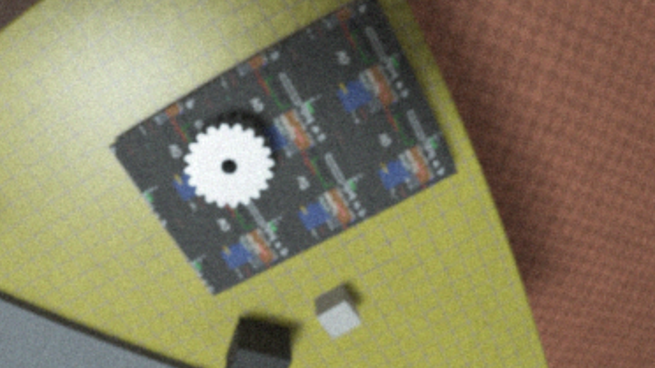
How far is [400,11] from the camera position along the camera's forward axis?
331mm

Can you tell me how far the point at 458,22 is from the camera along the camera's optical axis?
105.5cm

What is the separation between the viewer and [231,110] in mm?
324

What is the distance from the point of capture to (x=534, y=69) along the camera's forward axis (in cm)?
111.0

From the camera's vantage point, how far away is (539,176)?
3.954 ft

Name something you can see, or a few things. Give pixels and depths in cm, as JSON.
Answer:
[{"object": "cube", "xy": [257, 358], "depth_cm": 36.6}, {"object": "block", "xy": [337, 310], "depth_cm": 37.8}, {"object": "gear", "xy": [228, 173], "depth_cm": 31.7}, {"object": "book", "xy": [317, 132], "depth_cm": 33.6}]

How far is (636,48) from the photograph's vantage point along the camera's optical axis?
1118 mm

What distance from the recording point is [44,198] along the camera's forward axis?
345 millimetres

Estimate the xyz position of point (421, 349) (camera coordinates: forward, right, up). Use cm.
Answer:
(43.1, 7.8, -13.2)

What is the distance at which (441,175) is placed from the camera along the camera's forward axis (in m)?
0.357

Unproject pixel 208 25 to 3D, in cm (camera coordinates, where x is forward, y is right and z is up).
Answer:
(32.0, -7.0, 9.6)
